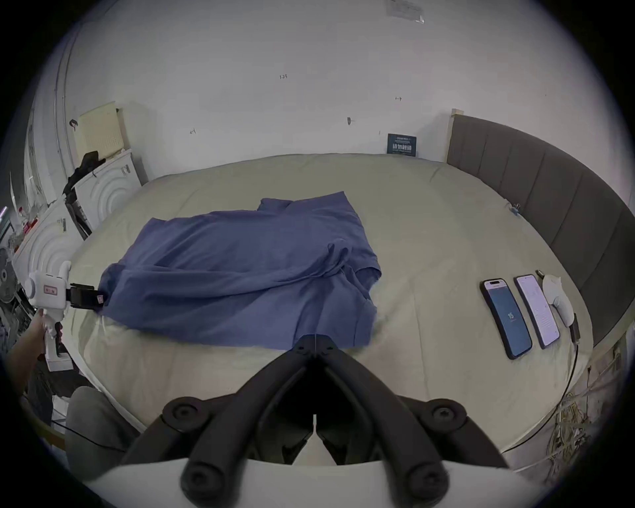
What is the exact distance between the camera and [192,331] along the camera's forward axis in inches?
8.42

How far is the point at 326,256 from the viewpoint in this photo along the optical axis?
0.818 feet

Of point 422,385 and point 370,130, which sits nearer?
point 422,385

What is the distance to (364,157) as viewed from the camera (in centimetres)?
81.7

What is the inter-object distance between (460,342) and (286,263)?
28.8cm

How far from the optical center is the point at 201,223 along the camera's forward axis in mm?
397

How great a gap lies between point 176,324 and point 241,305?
112mm

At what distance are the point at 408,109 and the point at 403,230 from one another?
0.899 meters

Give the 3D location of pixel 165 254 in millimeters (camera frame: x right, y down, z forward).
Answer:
(-331, 1, 322)

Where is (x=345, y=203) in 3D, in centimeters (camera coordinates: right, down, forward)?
(6.2, -11.5, 40.9)

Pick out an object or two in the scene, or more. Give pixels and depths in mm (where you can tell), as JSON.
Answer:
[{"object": "grey headboard", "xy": [549, 193]}, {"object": "shirt", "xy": [240, 267], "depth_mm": 300}]

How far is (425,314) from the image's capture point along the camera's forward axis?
0.226 meters

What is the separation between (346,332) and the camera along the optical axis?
0.211 m

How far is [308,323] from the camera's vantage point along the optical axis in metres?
0.220

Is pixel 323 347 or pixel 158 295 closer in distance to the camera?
pixel 323 347

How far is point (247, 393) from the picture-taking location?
54mm

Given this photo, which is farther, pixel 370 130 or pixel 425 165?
pixel 370 130

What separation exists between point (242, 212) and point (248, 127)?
0.815m
